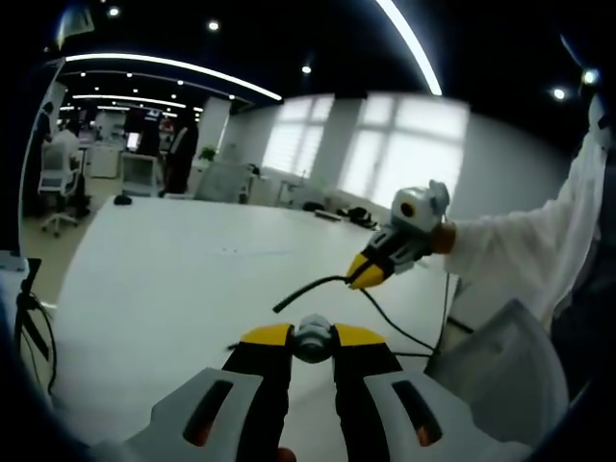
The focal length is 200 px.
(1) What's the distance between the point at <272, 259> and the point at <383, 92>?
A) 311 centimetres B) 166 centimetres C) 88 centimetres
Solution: A
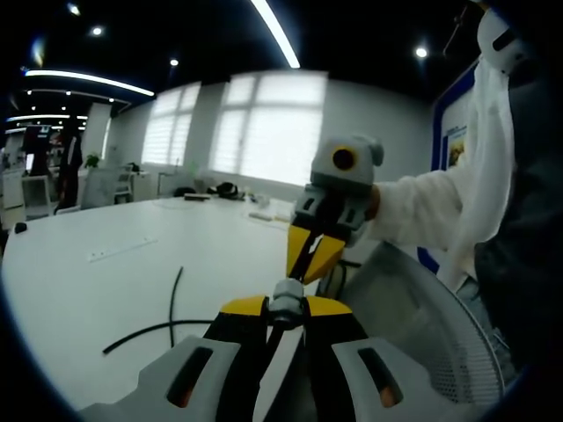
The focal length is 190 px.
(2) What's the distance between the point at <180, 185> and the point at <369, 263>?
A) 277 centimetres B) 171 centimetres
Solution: B
